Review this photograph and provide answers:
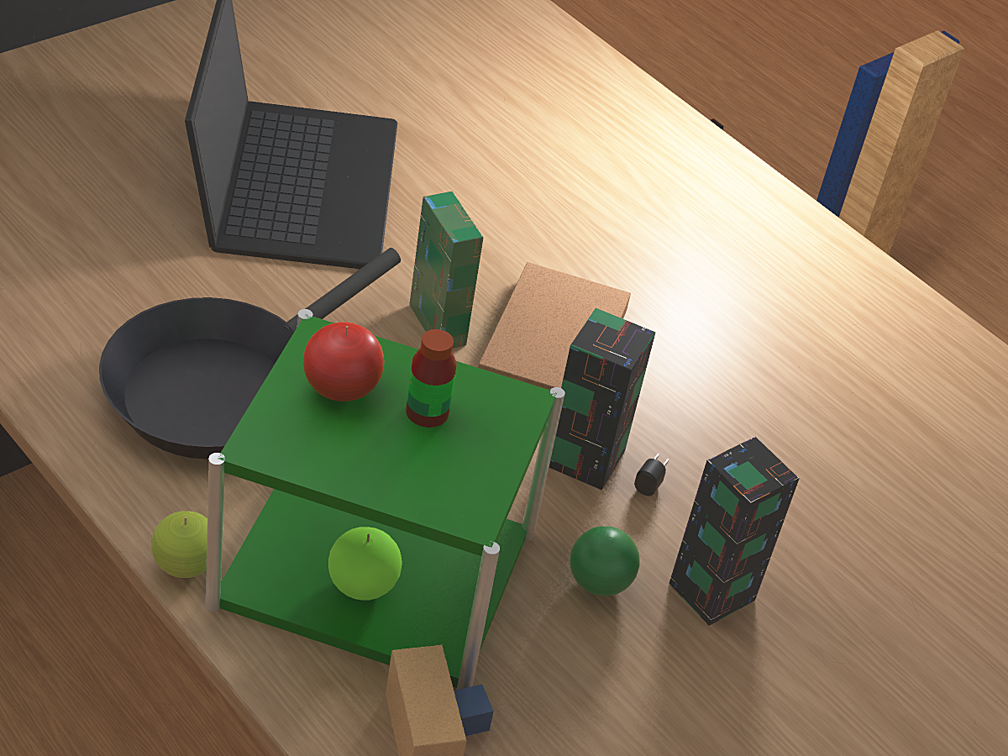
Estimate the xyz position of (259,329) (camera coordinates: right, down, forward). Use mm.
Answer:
(-285, -56, 2077)

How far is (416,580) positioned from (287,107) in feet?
2.73

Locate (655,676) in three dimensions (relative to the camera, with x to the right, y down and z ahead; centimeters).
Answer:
(15.5, 30.6, 182.3)

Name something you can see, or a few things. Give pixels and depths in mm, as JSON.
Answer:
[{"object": "box", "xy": [546, 324], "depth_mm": 2143}]

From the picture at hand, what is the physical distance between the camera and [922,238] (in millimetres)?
3788

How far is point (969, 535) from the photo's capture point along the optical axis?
2.02 meters

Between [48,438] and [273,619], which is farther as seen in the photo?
[48,438]

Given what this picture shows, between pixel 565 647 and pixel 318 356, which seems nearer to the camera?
pixel 318 356

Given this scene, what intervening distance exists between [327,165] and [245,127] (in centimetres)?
13.1

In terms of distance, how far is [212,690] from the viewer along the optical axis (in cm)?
273.0

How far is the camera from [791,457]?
6.817ft

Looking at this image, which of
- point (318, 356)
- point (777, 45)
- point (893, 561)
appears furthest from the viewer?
point (777, 45)

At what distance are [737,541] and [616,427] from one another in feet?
0.70

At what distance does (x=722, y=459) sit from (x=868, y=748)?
1.073ft

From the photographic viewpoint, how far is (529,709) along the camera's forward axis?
5.817ft

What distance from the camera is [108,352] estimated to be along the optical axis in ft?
6.55

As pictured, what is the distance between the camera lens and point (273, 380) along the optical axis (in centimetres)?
174.5

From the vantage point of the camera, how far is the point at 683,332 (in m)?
2.21
